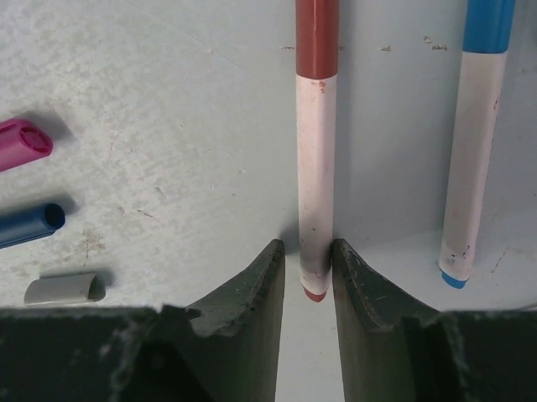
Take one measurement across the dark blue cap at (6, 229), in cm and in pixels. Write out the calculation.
Physical size ~ 1.2 cm
Endpoints: (3, 215), (11, 244)
Size in pixels = sqrt((11 - 3)**2 + (244 - 215)**2) = 30 px
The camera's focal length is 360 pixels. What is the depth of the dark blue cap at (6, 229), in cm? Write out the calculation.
Distance from the camera = focal length * physical size / size in pixels = 360 * 1.2 / 30 = 14.4 cm
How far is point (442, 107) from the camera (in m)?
0.12
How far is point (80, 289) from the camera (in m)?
0.16
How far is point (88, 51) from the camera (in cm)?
11.1
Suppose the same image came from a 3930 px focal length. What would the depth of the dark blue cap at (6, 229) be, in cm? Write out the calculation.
Distance from the camera = focal length * physical size / size in pixels = 3930 * 1.2 / 30 = 157.2 cm
